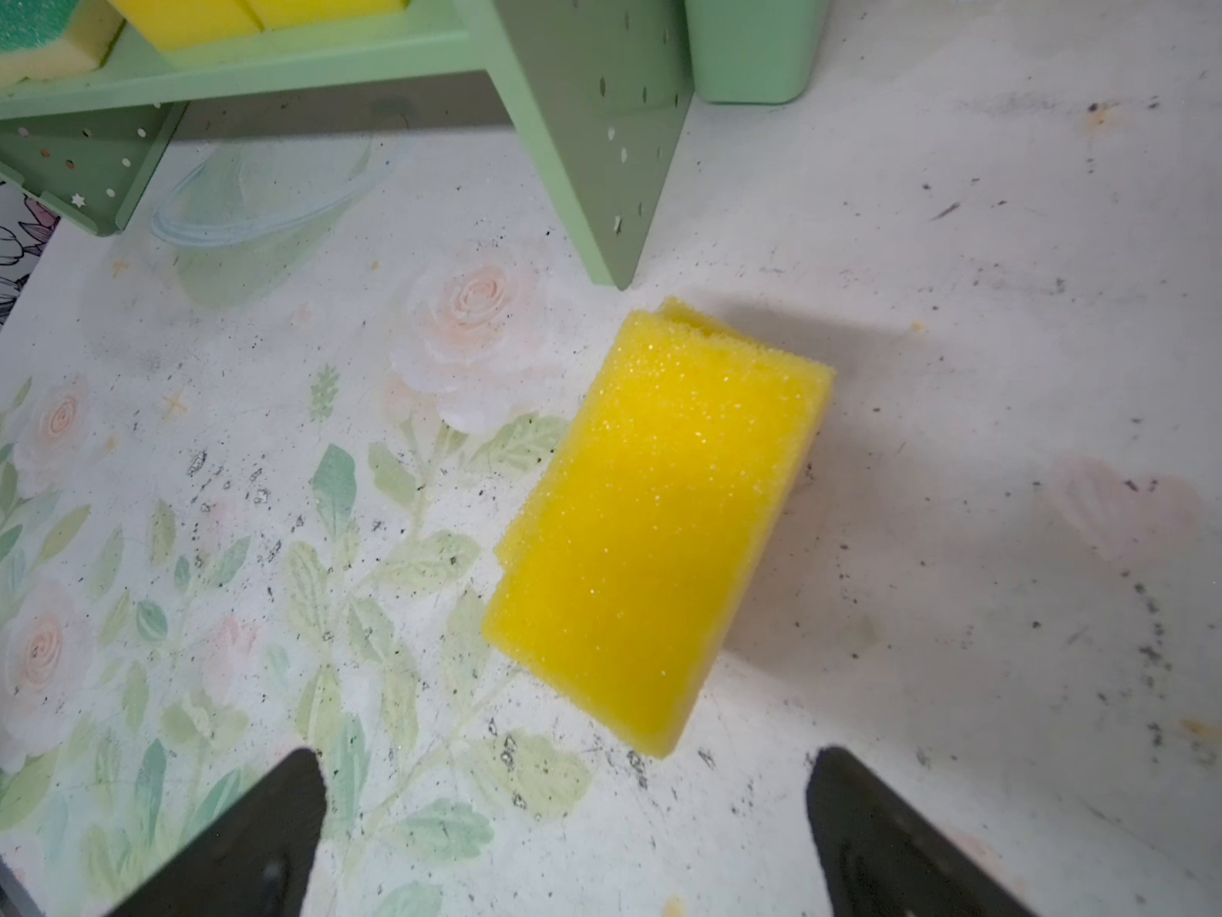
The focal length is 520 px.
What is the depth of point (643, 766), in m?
0.200
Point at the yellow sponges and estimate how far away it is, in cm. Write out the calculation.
Location: (648, 536)
Endpoints: (564, 696), (730, 329)
Span in pixels = √((730 − 564)² + (696 − 329)²) = 403 px
True span ≈ 11.7 cm
Distance from the camera = focal length × true span ÷ span in pixels = 520 × 11.7 ÷ 403 = 15.1 cm
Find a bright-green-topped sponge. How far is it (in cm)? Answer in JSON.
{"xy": [16, 31], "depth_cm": 24.4}
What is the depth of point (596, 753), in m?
0.207
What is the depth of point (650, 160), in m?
0.247
